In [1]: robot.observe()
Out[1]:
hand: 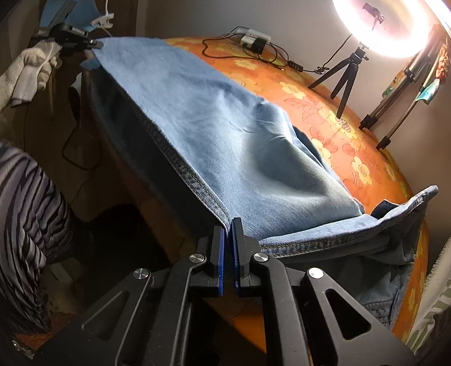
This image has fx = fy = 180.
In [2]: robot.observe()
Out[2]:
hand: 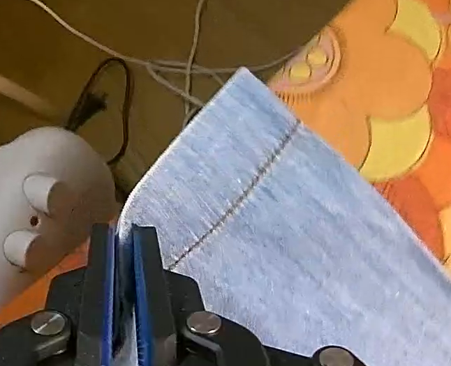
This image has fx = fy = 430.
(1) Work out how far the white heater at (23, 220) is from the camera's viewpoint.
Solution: 36.6 cm
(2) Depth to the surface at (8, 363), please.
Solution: 6.4 cm
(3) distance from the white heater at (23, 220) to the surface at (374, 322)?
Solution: 32.0 cm
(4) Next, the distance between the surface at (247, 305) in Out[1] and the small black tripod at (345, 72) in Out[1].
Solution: 52.2 cm
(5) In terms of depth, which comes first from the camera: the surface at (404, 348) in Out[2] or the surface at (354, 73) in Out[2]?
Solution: the surface at (404, 348) in Out[2]
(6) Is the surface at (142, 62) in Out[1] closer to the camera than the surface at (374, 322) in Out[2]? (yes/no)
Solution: no
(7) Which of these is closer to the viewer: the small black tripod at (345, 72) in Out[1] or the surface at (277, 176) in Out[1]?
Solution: the surface at (277, 176) in Out[1]
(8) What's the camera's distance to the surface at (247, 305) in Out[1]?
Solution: 13.3 cm
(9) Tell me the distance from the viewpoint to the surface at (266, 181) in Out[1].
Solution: 17.7 cm
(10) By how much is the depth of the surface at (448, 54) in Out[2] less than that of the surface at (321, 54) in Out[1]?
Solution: 19.0 cm
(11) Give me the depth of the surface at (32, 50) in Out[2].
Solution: 67.3 cm
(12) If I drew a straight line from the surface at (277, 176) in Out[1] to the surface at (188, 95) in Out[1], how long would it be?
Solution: 17.1 cm
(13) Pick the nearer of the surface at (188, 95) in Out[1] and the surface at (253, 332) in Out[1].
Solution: the surface at (253, 332) in Out[1]
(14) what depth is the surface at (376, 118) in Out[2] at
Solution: 21.9 cm
